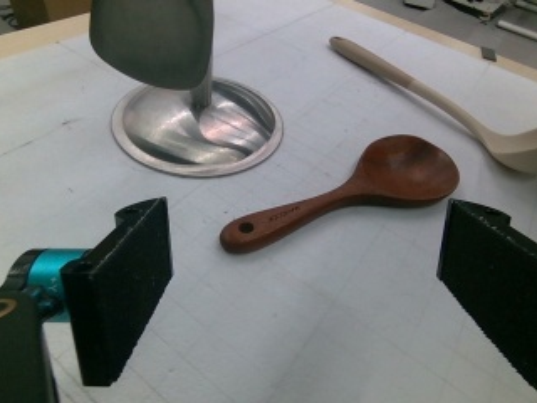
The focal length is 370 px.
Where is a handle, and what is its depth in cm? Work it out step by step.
Position in the image: (264, 227)
Edge pixels: (281, 206), (291, 231)
Apparent size = √((291 - 281)² + (231 - 206)²) = 27 px
Physical size ≈ 1.8 cm
Depth = focal length · physical size / apparent size = 370 · 1.8 / 27 = 24.7 cm
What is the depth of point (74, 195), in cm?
25.0
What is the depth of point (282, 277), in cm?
22.9
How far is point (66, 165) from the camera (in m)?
0.268
